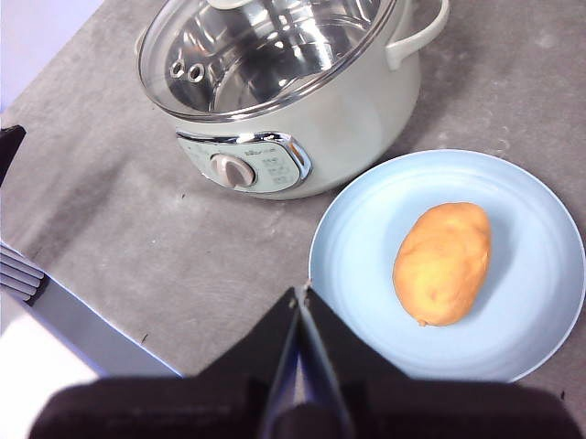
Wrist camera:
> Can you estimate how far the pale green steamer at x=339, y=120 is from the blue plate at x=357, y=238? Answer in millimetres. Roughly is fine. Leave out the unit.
108
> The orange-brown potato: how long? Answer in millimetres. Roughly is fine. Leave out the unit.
94
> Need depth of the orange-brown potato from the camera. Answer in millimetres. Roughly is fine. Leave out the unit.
281
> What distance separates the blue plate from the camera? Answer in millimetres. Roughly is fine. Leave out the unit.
373
